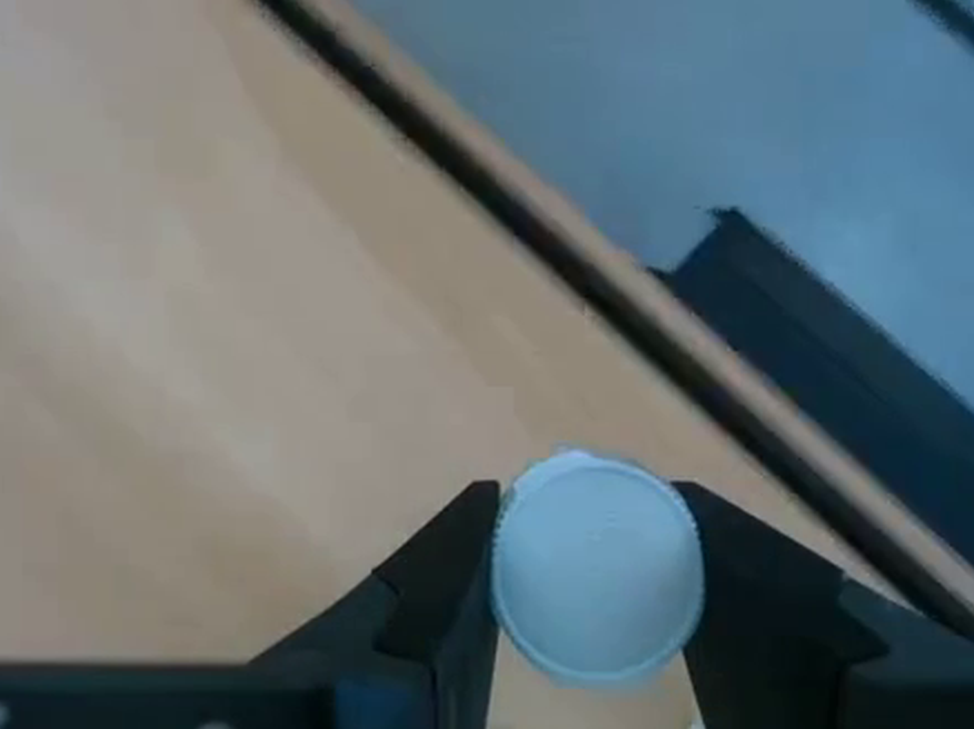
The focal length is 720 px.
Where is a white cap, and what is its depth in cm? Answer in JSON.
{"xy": [599, 574], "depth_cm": 8.7}
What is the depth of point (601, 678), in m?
0.085
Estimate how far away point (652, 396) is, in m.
0.179
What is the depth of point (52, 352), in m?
0.169
